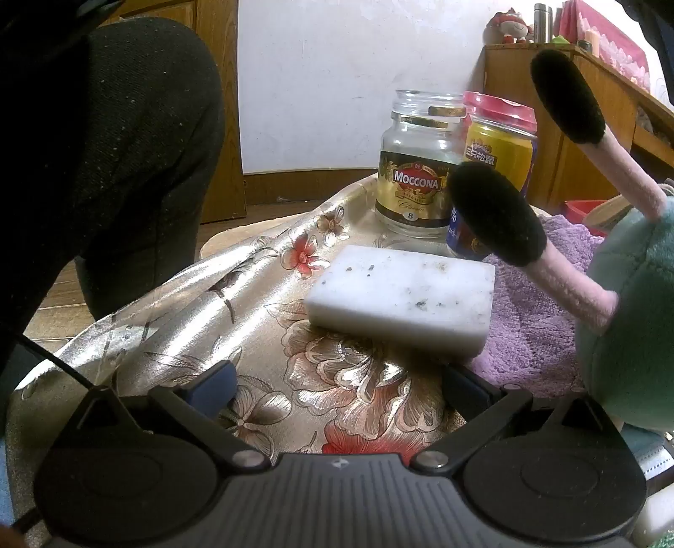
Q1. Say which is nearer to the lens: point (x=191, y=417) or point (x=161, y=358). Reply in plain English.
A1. From the camera's viewpoint, the closer of point (x=191, y=417) and point (x=161, y=358) is point (x=191, y=417).

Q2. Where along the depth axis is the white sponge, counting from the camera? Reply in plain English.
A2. The white sponge sits 17.8 cm from the camera.

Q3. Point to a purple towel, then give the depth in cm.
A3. (x=530, y=320), 15.5 cm

